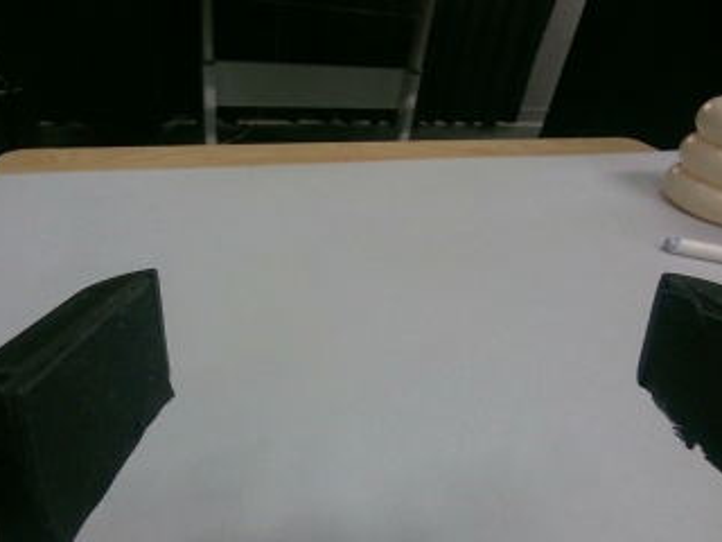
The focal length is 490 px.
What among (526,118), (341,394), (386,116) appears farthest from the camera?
(526,118)

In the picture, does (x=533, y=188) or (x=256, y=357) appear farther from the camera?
(x=533, y=188)

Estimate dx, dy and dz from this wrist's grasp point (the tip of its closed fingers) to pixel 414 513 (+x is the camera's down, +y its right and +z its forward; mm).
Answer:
(84, 11, 71)

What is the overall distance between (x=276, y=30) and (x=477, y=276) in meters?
1.74

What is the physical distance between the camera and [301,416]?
0.21 metres

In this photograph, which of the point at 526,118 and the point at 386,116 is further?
the point at 526,118

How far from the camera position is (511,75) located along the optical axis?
2.35 meters

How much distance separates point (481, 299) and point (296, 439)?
0.15 metres

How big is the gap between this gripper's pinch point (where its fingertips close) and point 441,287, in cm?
20.0

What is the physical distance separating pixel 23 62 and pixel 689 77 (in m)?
1.95

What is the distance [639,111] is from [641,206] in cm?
87.1

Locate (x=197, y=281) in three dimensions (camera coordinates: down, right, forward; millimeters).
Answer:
(6, -94, 280)

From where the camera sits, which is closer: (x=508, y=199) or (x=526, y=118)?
(x=508, y=199)

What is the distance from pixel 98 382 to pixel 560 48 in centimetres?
277.7

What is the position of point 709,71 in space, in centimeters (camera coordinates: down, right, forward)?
(-41.2, 71.9, 100.9)

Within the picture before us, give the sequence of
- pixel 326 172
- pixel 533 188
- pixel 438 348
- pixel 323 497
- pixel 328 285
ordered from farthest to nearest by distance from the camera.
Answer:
pixel 533 188 > pixel 326 172 > pixel 328 285 > pixel 438 348 > pixel 323 497

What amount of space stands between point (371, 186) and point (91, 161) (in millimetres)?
247

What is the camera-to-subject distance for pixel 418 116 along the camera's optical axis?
2.32 metres

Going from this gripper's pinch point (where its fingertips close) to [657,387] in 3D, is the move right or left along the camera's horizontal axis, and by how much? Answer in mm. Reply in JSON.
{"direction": "right", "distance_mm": 43}

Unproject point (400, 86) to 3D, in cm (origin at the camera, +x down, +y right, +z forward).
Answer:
(-69.8, 15.0, 185.9)

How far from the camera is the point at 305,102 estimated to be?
5.840ft

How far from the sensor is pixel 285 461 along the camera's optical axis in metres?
0.20

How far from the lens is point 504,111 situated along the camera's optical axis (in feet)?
8.03

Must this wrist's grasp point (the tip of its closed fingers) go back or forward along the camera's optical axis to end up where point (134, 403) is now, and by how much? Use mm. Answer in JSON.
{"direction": "back", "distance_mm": 38}

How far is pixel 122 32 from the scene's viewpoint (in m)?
1.61

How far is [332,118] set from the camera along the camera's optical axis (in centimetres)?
215.1

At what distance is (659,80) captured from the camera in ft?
3.65
